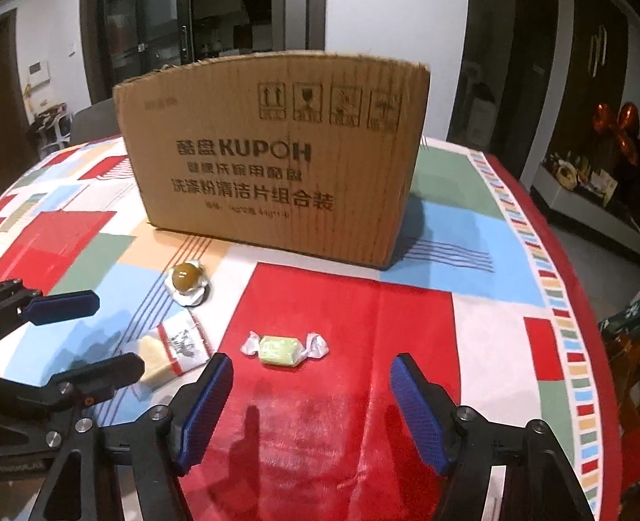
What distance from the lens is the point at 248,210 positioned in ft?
0.672

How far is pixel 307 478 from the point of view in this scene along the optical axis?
11.0 centimetres

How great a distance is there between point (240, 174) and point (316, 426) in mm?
167

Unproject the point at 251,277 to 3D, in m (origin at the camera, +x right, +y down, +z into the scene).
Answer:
(-0.052, 0.012, 0.208)

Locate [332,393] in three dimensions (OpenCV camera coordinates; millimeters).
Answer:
(8, 75, 146)

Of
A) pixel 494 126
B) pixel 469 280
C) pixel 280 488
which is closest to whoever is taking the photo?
pixel 280 488

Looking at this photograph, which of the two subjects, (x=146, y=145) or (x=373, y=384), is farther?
(x=146, y=145)

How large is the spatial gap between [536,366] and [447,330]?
84 mm

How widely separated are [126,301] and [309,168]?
174 mm

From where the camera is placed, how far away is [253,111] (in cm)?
14.9

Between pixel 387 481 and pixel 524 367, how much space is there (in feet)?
0.424

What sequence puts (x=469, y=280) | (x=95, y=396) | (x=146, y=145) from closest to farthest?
1. (x=95, y=396)
2. (x=146, y=145)
3. (x=469, y=280)

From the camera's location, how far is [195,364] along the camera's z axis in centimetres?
14.9

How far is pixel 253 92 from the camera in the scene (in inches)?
5.50

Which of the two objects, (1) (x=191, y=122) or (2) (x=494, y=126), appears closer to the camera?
(1) (x=191, y=122)

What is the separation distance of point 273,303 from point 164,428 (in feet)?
0.429

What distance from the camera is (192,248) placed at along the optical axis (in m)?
0.231

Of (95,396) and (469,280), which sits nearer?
(95,396)

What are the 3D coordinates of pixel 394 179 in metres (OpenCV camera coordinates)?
(0.045, -0.049, 0.160)

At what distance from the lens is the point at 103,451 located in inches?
1.96

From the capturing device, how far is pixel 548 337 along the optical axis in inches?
6.70

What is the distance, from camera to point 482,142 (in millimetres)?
2689

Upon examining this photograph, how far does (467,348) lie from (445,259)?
0.088 meters
